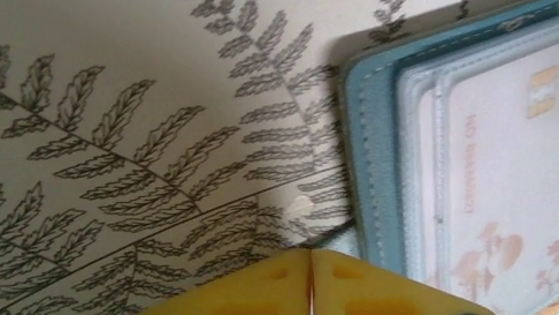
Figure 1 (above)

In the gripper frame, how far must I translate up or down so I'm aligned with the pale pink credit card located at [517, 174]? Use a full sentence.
In the gripper frame, the vertical correction needed to align with the pale pink credit card located at [517, 174] is 0.7cm up.
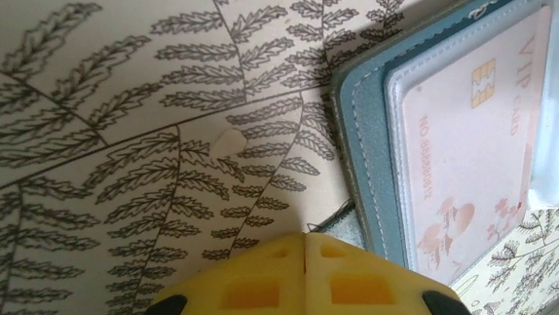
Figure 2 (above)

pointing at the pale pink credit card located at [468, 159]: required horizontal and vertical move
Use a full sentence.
The gripper is lined up with the pale pink credit card located at [468, 159] once it moves 4.6cm right and 1.4cm up.
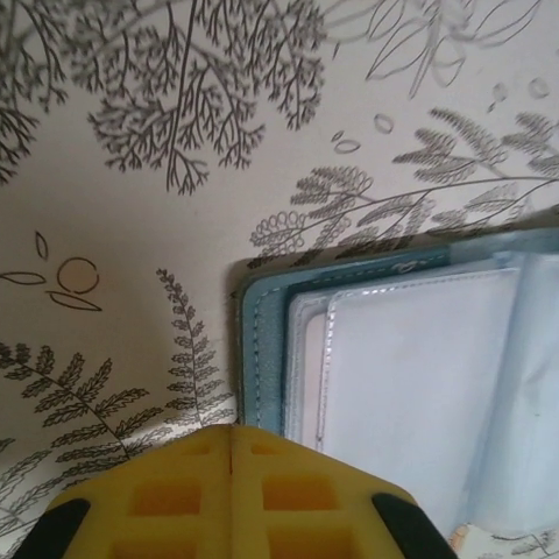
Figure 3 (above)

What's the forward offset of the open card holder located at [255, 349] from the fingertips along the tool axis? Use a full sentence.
Along where the gripper points, the separation between its tips and the open card holder located at [255, 349] is 1.5cm.
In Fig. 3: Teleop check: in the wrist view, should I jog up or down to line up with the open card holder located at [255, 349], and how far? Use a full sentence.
On the wrist cam picture, the open card holder located at [255, 349] is away from where the fingers aim, vertically, by 1.4cm up.
